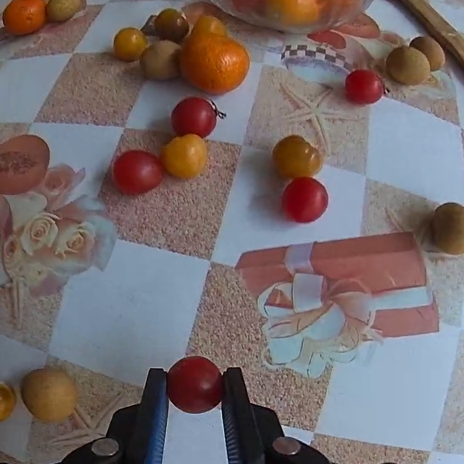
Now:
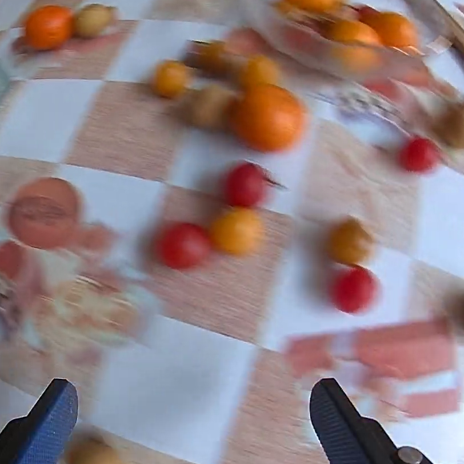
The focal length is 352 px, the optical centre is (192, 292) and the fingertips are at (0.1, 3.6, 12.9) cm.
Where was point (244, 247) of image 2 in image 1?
[193, 168]
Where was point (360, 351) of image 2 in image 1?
[319, 263]
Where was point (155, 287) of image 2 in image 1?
[112, 215]
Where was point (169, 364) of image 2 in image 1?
[125, 286]
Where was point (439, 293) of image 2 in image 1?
[398, 209]
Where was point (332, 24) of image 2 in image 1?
out of view
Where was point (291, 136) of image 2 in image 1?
[235, 76]
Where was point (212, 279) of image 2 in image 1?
[166, 204]
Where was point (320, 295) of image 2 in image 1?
[273, 211]
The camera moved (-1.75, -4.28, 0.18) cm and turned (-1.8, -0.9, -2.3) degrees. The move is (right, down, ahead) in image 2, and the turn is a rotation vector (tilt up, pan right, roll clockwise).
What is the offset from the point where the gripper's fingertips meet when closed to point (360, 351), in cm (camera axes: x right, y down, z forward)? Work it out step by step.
Same point in image 1: (319, 263)
Lens distortion: noticeable, but triangulation still works here
With the camera's turn undone = (319, 263) rotated by (1.8, 0.9, 2.3) degrees = (327, 257)
Parallax in y = 257 − 351 = -94 px
Pixels from centre = 257 − 292 = -35 px
Depth = (focal length × move down − pixels from centre × move ahead) ÷ parallax = (352 × (-4.28) − (-35) × 0.18) ÷ (-94) = (-1506.56 − (-6.3)) ÷ (-94) = -1500.26 ÷ (-94) = 16.0 cm
Right of the camera ≈ 8.4 cm
Down from the camera ≈ 2.9 cm
From the fingertips = (right, down, depth) − fingertips = (8.4, 2.9, 16.0) − (0.1, 3.6, 12.9) = (8.3, -0.7, 3.1) cm
Is that point where the fingertips would close? no
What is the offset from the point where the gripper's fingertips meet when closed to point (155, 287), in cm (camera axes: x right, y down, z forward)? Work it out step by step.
Same point in image 1: (112, 215)
Lens distortion: small
With the camera's turn undone = (112, 215) rotated by (1.8, 0.9, 2.3) degrees = (121, 201)
Parallax in y = 201 − 287 = -86 px
Pixels from centre = 201 − 292 = -91 px
Depth = (focal length × move down − pixels from centre × move ahead) ÷ parallax = (352 × (-4.28) − (-91) × 0.18) ÷ (-86) = (-1506.56 − (-16.38)) ÷ (-86) = -1490.18 ÷ (-86) = 17.3 cm
Right of the camera = (x − centre x) × depth ÷ focal length = (155 − 192) × 17.3 ÷ 352 = -1.8 cm
Down from the camera = (y − centre y) × depth ÷ focal length = (287 − 292) × 17.3 ÷ 352 = -0.2 cm
From the fingertips = (right, down, depth) − fingertips = (-1.8, -0.2, 17.3) − (0.1, 3.6, 12.9) = (-1.9, -3.8, 4.4) cm
Is that point where the fingertips would close? no
